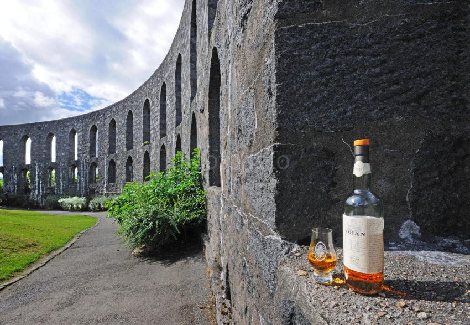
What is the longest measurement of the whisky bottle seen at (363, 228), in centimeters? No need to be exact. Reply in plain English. It comes to about 29 cm.
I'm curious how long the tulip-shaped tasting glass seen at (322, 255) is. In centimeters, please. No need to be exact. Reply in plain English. 11 cm, roughly.
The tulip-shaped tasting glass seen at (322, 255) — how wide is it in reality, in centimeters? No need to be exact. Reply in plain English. The tulip-shaped tasting glass seen at (322, 255): about 6 cm.
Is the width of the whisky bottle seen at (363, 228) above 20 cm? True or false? False
